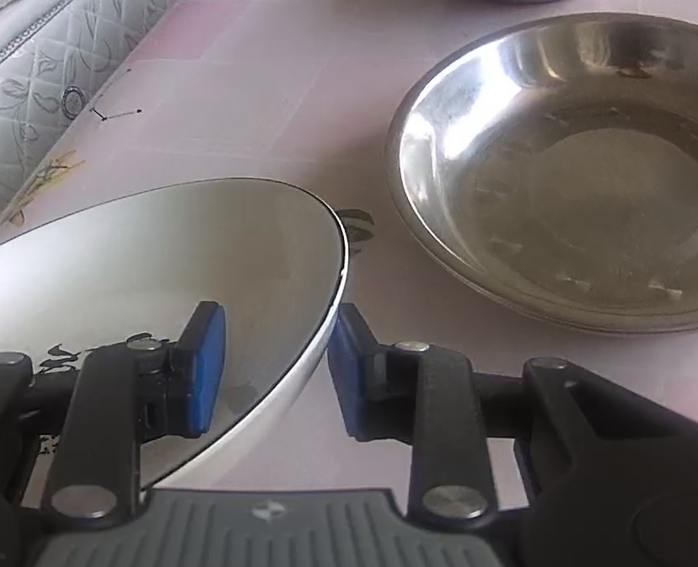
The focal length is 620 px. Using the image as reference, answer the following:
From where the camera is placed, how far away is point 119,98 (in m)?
0.405

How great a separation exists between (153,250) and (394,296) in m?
0.099

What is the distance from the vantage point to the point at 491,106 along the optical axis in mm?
294

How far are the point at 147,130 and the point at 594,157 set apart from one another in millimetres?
264

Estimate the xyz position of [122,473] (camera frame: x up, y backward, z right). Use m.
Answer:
(-0.021, -0.063, -0.024)

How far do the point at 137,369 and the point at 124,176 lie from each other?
0.284 metres

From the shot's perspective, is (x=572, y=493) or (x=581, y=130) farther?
(x=581, y=130)

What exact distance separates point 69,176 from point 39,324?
0.627 ft

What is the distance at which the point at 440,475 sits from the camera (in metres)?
0.068

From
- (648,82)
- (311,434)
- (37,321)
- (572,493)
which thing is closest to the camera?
(572,493)

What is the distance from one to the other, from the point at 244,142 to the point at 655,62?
0.746 ft

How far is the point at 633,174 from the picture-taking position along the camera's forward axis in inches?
10.26

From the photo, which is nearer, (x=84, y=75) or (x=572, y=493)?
(x=572, y=493)

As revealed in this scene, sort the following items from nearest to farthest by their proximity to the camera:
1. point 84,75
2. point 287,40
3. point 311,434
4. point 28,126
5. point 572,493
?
point 572,493, point 311,434, point 287,40, point 28,126, point 84,75

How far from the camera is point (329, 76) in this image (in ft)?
1.225

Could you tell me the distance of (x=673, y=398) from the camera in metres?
0.194

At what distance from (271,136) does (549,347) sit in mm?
200

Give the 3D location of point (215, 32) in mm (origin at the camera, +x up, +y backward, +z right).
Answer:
(191, -448, -101)

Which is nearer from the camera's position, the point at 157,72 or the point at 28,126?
the point at 157,72

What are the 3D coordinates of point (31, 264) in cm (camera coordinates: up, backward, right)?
(0.3, -20.1, -11.0)

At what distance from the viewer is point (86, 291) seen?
199 mm

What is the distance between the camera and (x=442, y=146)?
0.280 meters

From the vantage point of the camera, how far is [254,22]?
1.475 feet
